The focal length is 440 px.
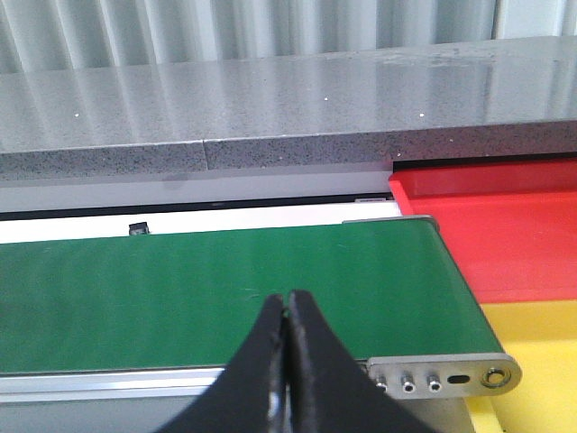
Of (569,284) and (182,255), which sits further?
(569,284)

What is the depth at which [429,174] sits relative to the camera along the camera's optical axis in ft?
1.753

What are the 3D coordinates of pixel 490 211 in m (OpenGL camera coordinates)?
(0.232, -0.006, -0.506)

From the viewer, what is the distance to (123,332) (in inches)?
10.98

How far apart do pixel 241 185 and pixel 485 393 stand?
38.4 cm

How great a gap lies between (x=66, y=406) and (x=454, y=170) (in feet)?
1.488

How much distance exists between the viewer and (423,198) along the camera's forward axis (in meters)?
0.544

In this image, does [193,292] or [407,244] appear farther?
[407,244]

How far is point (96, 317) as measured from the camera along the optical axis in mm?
293

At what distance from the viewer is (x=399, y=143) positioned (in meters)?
0.506

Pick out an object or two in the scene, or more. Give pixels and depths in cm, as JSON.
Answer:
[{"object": "red tray", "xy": [505, 226], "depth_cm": 47.5}, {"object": "yellow tray", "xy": [532, 370], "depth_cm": 30.9}]

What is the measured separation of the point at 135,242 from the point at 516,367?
0.944 feet

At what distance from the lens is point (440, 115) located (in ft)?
1.730

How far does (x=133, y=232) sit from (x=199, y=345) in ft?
0.909

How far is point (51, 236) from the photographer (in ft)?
1.771

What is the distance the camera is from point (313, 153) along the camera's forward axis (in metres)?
0.519

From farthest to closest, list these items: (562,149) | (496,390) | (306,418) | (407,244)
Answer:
1. (562,149)
2. (407,244)
3. (496,390)
4. (306,418)

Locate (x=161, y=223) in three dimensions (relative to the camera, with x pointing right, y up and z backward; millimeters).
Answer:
(-152, -21, -547)
